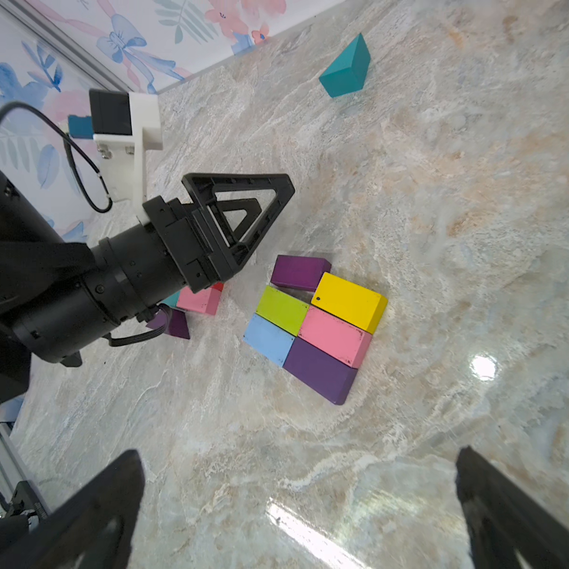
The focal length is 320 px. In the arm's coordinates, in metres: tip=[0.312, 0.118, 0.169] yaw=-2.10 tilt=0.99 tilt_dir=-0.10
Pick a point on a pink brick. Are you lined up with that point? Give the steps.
Pink brick: pixel (332, 334)
Spot straight below the gripper: (430, 446)
Error right in the picture: about -0.065 m
Error up in the picture: about 0.078 m
Picture right, in the arm's axes = (cos(yaw), sin(yaw)) = (cos(-2.10), sin(-2.10)) = (-0.505, -0.863)
Picture up, in the arm's axes = (-sin(yaw), cos(yaw)) = (0.863, -0.505)
Move = error right * picture right + error up * picture up = -0.065 * (-0.505, -0.863) + 0.078 * (0.863, -0.505) = (0.100, 0.017) m
Target = tip + move = (0.312, 0.118) + (0.100, 0.017) = (0.412, 0.135) m
Distance to move = sqrt(0.100^2 + 0.017^2) = 0.101 m
Lined up (within 0.02 m)? 0.101 >= 0.02, so no
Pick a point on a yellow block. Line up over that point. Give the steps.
Yellow block: pixel (357, 305)
Spot straight below the gripper: (430, 446)
Error right in the picture: about -0.041 m
Error up in the picture: about 0.098 m
Picture right, in the arm's axes = (cos(yaw), sin(yaw)) = (cos(-2.10), sin(-2.10)) = (-0.505, -0.863)
Picture up, in the arm's axes = (-sin(yaw), cos(yaw)) = (0.863, -0.505)
Move = error right * picture right + error up * picture up = -0.041 * (-0.505, -0.863) + 0.098 * (0.863, -0.505) = (0.105, -0.014) m
Target = tip + move = (0.312, 0.118) + (0.105, -0.014) = (0.417, 0.104) m
Distance to move = sqrt(0.105^2 + (-0.014)^2) = 0.106 m
Lined up before moving (within 0.02 m)? 0.106 >= 0.02, so no
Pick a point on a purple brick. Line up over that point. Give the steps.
Purple brick: pixel (322, 372)
Spot straight below the gripper: (430, 446)
Error right in the picture: about -0.075 m
Error up in the picture: about 0.050 m
Picture right, in the arm's axes = (cos(yaw), sin(yaw)) = (cos(-2.10), sin(-2.10)) = (-0.505, -0.863)
Picture up, in the arm's axes = (-sin(yaw), cos(yaw)) = (0.863, -0.505)
Move = error right * picture right + error up * picture up = -0.075 * (-0.505, -0.863) + 0.050 * (0.863, -0.505) = (0.081, 0.039) m
Target = tip + move = (0.312, 0.118) + (0.081, 0.039) = (0.393, 0.157) m
Distance to move = sqrt(0.081^2 + 0.039^2) = 0.090 m
Lined up before moving (within 0.02 m)? 0.090 >= 0.02, so no
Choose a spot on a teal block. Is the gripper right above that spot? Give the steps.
Teal block: pixel (341, 79)
Spot straight below the gripper: (430, 446)
Error right in the picture: about -0.040 m
Error up in the picture: about 0.337 m
Picture right, in the arm's axes = (cos(yaw), sin(yaw)) = (cos(-2.10), sin(-2.10)) = (-0.505, -0.863)
Picture up, in the arm's axes = (-sin(yaw), cos(yaw)) = (0.863, -0.505)
Move = error right * picture right + error up * picture up = -0.040 * (-0.505, -0.863) + 0.337 * (0.863, -0.505) = (0.311, -0.136) m
Target = tip + move = (0.312, 0.118) + (0.311, -0.136) = (0.623, -0.018) m
Distance to move = sqrt(0.311^2 + (-0.136)^2) = 0.339 m
Lined up (within 0.02 m)? 0.339 >= 0.02, so no
